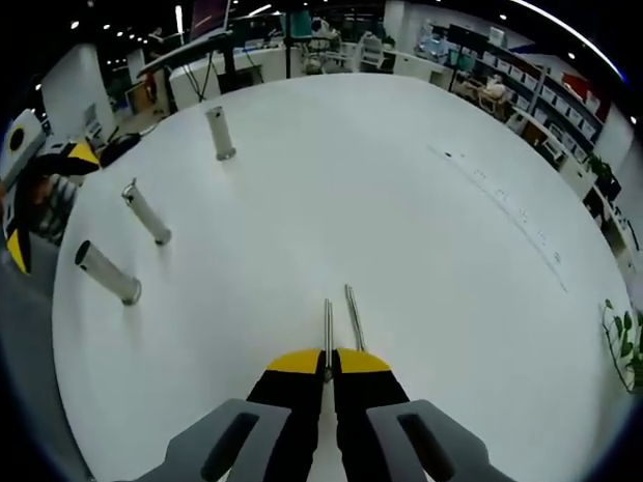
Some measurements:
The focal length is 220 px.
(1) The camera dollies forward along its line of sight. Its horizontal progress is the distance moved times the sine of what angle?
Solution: About 36 deg
